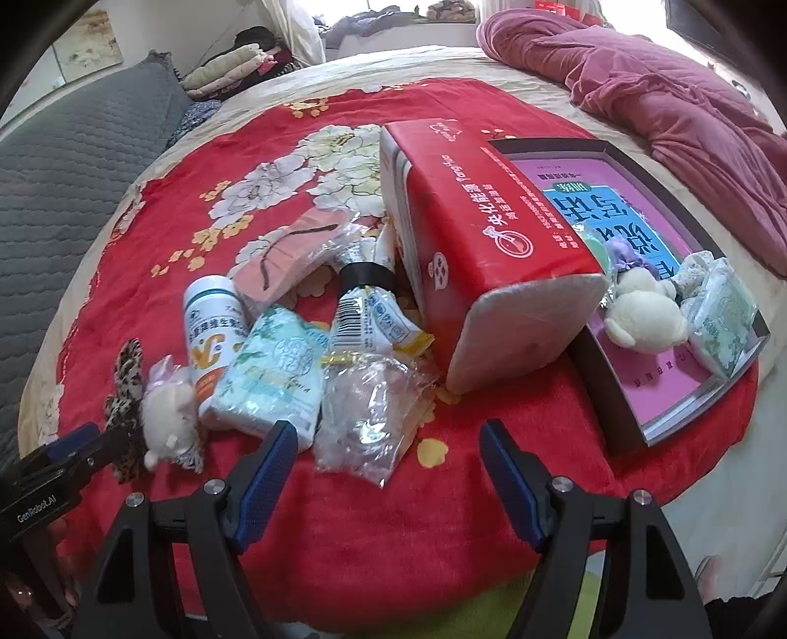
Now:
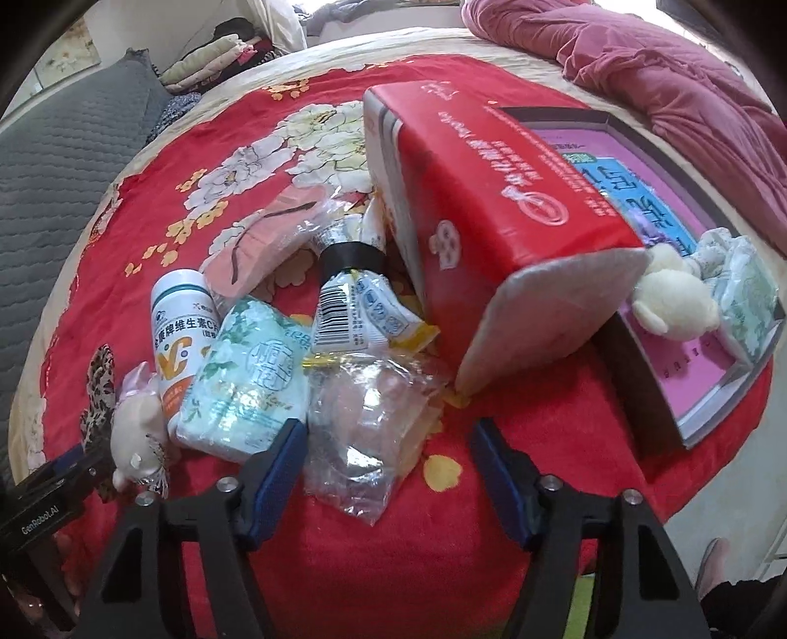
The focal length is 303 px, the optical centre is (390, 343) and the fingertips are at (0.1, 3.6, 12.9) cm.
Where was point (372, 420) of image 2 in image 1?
[379, 407]
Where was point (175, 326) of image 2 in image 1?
[210, 324]
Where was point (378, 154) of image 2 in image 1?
[390, 187]
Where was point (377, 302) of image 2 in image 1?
[385, 313]
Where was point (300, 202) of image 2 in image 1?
[323, 223]
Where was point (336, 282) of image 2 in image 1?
[352, 295]
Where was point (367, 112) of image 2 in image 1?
[383, 147]
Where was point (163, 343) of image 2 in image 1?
[197, 338]
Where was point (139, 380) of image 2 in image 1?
[166, 371]
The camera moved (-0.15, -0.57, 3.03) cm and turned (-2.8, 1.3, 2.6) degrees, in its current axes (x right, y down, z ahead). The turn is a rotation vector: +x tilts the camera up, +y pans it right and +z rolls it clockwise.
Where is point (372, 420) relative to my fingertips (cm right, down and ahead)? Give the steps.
In image 1: (379, 407)
Lens distortion: small
Corrected for the turn = (379, 407) rotated by (2.8, -1.3, -2.6) degrees = (375, 392)
Parallax in y = 392 − 420 = -28 px
Pixels from centre = 392 − 343 = 49 px
Depth = (focal length × move down − pixels from centre × move ahead) / parallax = (303 × (-0.57) − 49 × 3.03) / (-28) = (-172.71 − 148.47) / (-28) = -321.18 / (-28) = 11.5 cm
Right of the camera = (x − centre x) × depth / focal length = (372 − 390) × 11.5 / 303 = -0.7 cm
Down from the camera = (y − centre y) × depth / focal length = (420 − 343) × 11.5 / 303 = 2.9 cm
From the fingertips = (right, down, depth) − fingertips = (-0.7, 2.9, 11.5) − (0.1, 3.6, 12.9) = (-0.8, -0.7, -1.4) cm
Between the fingers? maybe
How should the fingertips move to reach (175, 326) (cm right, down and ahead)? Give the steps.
In image 1: (210, 324)
Lens distortion: too large to triangulate
Depth by eye ≈ 14.0 cm
Right of the camera ≈ -12.2 cm
Down from the camera ≈ -1.0 cm
From the fingertips = (right, down, depth) − fingertips = (-12.2, -1.0, 14.0) − (0.1, 3.6, 12.9) = (-12.3, -4.6, 1.1) cm
Between the fingers? no
